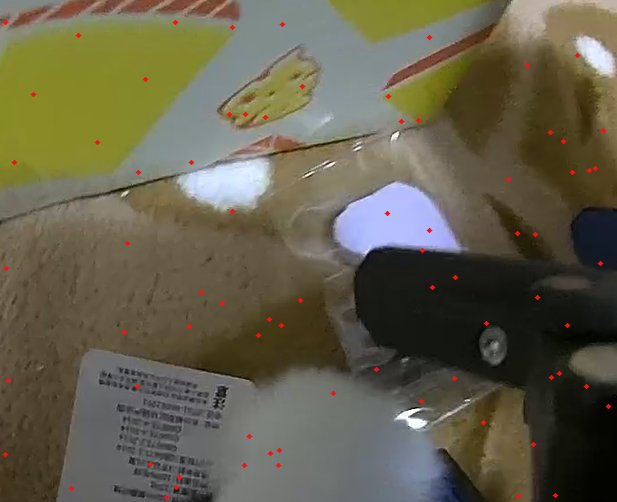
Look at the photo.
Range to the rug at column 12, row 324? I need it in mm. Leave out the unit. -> 115
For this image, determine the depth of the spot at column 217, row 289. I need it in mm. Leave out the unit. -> 130
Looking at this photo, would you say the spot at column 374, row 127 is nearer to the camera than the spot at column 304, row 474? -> Nope
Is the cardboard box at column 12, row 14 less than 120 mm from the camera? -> Yep
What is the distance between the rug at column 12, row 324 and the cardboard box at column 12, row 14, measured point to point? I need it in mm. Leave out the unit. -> 77
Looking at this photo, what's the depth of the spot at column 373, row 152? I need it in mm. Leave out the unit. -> 155
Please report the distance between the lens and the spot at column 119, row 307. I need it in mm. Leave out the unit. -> 123
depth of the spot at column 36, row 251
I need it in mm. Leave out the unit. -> 123
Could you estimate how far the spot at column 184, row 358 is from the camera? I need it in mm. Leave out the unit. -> 122
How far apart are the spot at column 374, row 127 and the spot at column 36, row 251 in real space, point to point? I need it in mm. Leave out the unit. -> 97
